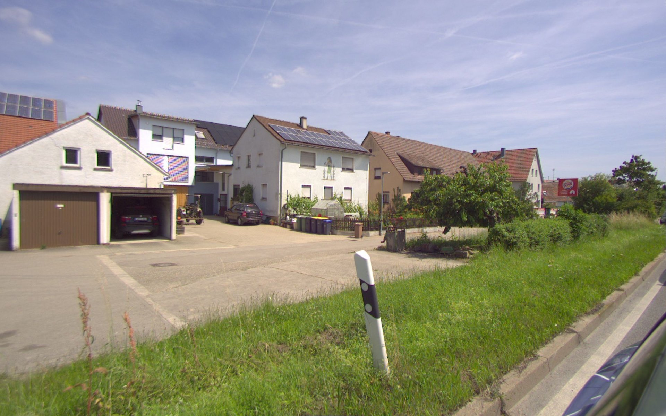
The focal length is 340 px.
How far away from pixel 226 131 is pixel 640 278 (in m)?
39.4

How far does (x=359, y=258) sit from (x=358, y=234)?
8693 mm

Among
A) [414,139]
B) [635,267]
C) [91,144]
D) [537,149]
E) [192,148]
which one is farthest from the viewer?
[537,149]

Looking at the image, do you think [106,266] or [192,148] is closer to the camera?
[106,266]

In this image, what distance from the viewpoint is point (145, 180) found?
21583mm

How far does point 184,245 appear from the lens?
1611 cm

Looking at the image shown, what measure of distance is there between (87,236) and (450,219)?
15316mm

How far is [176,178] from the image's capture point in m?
34.1

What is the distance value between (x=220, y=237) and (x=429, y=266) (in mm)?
12883

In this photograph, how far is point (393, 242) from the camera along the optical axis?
1529 centimetres

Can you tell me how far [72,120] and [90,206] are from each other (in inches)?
281

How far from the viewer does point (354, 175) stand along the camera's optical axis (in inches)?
1318

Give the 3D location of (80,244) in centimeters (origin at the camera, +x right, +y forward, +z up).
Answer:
(-1058, 1472, -165)

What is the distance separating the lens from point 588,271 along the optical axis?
21.4ft

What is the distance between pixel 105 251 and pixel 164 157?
21.7 m

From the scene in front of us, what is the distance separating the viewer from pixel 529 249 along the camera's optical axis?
1147 centimetres

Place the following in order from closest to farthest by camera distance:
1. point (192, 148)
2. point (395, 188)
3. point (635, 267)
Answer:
1. point (635, 267)
2. point (192, 148)
3. point (395, 188)

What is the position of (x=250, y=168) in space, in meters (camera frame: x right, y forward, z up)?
(-7.08, 31.47, 3.11)

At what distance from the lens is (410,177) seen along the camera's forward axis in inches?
1528

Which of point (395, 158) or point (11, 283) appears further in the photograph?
point (395, 158)

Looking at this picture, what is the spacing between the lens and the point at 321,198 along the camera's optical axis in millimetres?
30845

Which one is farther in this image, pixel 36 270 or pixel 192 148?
pixel 192 148

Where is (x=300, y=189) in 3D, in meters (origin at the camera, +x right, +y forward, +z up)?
(-2.36, 29.37, 1.21)
